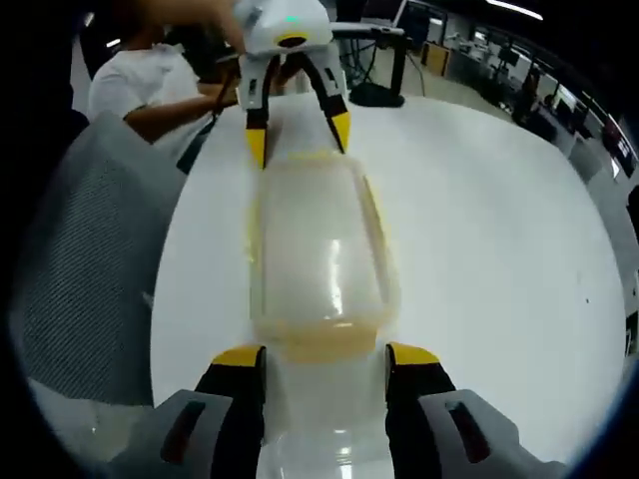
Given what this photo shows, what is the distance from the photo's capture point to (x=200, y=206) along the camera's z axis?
0.203m

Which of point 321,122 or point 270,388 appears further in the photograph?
point 321,122

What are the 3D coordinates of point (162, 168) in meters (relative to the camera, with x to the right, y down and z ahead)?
(-0.210, -0.103, 0.205)

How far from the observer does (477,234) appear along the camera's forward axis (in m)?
0.177

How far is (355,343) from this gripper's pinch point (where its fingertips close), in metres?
0.022

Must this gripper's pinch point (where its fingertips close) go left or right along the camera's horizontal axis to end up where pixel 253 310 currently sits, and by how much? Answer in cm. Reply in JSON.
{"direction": "left", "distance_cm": 6.4}

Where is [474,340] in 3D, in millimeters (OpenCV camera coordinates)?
(128, 79, 130)

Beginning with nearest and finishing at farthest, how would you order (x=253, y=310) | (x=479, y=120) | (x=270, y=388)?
(x=270, y=388) → (x=253, y=310) → (x=479, y=120)

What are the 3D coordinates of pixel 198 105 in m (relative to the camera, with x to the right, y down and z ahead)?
(-0.413, -0.470, 0.497)

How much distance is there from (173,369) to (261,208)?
174 mm

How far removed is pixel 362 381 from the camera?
0.125m

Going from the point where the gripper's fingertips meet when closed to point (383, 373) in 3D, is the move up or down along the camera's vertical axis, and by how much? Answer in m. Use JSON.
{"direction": "down", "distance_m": 0.036}

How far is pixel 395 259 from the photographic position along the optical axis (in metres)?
0.168

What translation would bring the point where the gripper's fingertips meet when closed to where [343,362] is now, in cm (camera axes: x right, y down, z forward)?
(0.4, 2.7, 0.5)

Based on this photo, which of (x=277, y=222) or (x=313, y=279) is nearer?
(x=313, y=279)

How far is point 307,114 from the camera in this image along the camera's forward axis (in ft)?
0.942

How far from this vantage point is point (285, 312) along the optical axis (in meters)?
0.151

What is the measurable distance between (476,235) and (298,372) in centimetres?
20.9

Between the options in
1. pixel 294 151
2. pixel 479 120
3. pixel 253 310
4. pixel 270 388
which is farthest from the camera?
pixel 479 120

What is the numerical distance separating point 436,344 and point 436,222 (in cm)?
11.5

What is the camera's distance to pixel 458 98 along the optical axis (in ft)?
6.540

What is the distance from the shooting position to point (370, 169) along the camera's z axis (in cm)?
22.0

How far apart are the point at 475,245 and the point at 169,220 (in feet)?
1.134

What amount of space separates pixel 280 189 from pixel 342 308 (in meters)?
0.132

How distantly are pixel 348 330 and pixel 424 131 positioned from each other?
0.996ft

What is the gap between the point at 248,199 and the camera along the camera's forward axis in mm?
204

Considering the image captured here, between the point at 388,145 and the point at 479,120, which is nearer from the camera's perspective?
the point at 388,145
